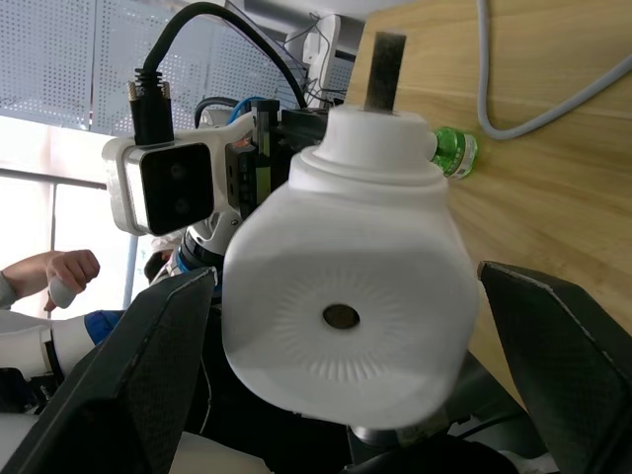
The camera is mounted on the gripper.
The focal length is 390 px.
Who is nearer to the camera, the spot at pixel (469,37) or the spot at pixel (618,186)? the spot at pixel (618,186)
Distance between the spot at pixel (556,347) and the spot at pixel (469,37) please 15.7 inches
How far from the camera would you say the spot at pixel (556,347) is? 2.8 inches
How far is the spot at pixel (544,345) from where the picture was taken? 3.0 inches
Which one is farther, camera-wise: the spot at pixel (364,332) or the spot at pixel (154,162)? the spot at pixel (154,162)
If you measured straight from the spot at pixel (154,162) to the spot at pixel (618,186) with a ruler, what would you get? 10.7 inches
